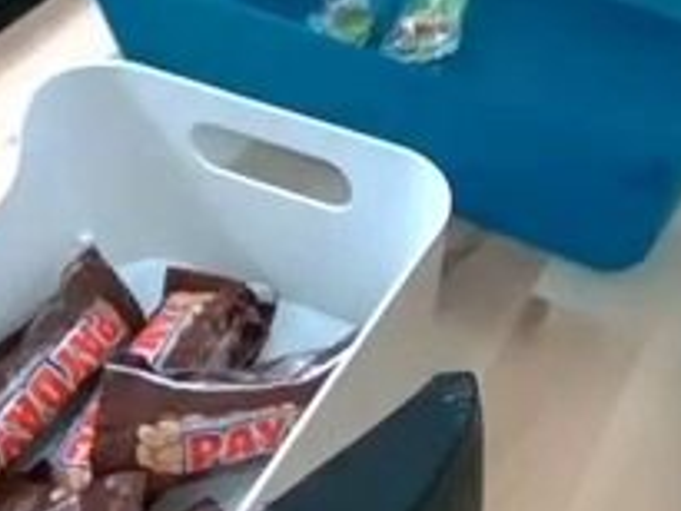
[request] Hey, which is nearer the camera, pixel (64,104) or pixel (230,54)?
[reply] pixel (64,104)
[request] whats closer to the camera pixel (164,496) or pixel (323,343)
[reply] pixel (164,496)
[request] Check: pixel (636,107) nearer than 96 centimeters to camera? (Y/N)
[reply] Y
